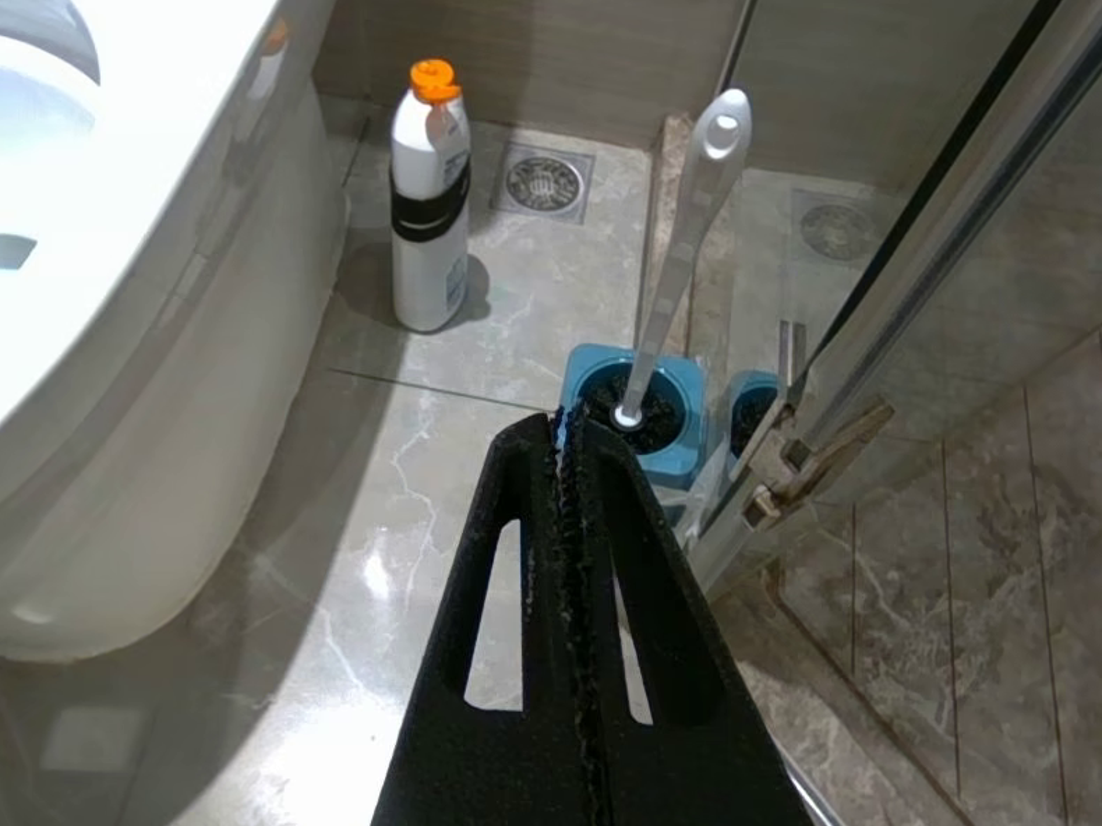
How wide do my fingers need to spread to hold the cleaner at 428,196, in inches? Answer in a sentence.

The estimated width of the cleaner at 428,196 is 2.4 inches.

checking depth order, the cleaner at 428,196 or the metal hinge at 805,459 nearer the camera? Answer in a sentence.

In this photo, of the cleaner at 428,196 and the metal hinge at 805,459, the one closer to the camera is the metal hinge.

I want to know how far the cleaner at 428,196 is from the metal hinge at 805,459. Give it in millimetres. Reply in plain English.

Straight-line distance, the cleaner at 428,196 to the metal hinge at 805,459: 384 millimetres.

